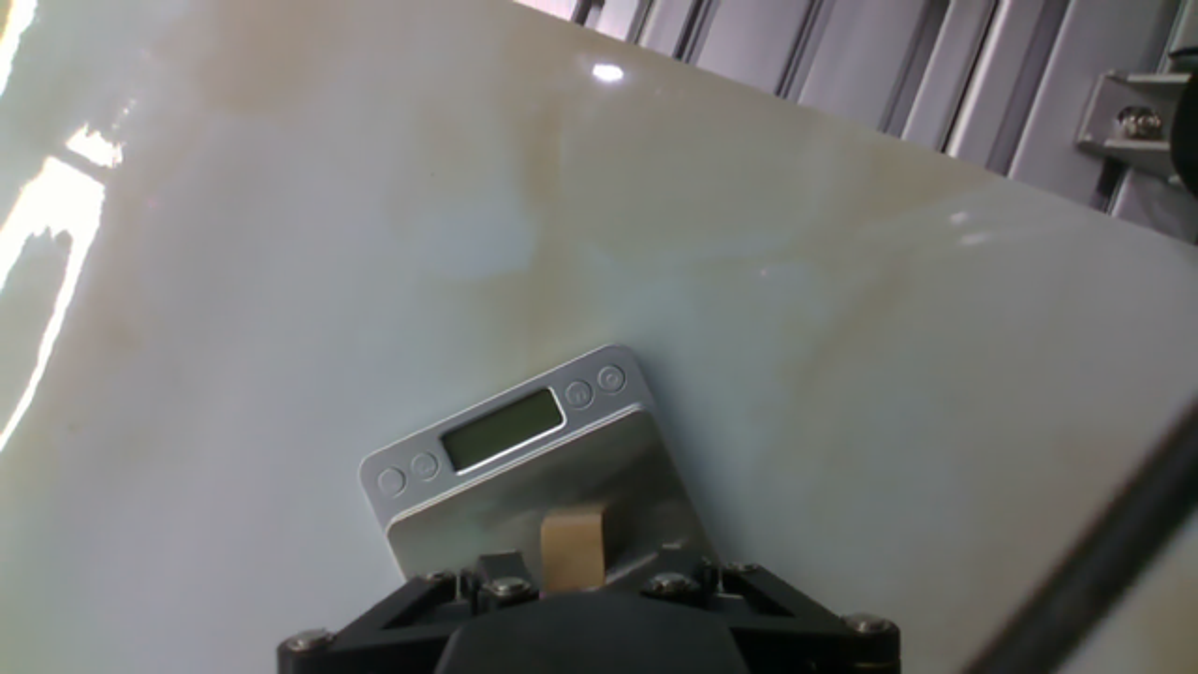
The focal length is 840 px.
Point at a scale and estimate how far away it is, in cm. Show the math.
Location: (555, 448)
Opposite edges: (395, 556), (666, 447)
Apparent size = sqrt((666 - 395)**2 + (556 - 447)**2) = 292 px
Physical size ~ 9.9 cm
Depth = focal length * physical size / apparent size = 840 * 9.9 / 292 = 28.5 cm
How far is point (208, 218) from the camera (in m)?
0.309
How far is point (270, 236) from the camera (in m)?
0.308
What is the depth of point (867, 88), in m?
0.309
